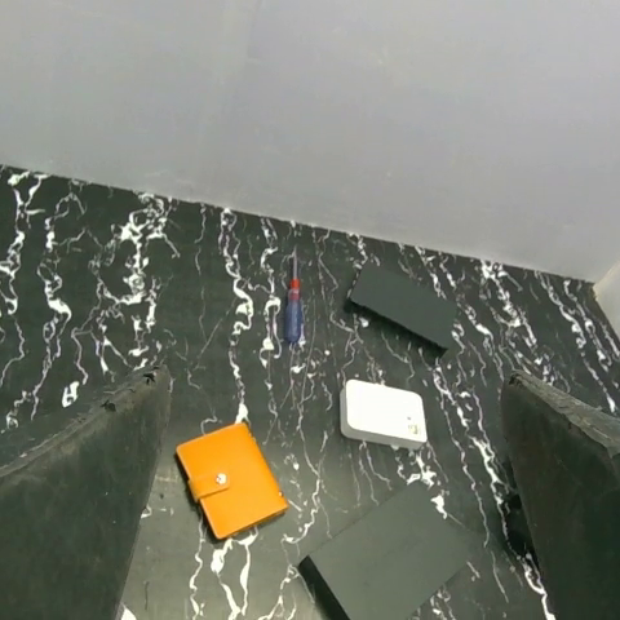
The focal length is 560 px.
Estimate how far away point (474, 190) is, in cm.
91.3
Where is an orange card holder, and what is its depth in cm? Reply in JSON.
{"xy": [231, 478], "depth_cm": 55.6}
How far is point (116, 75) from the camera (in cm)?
68.4
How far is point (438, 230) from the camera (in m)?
0.964
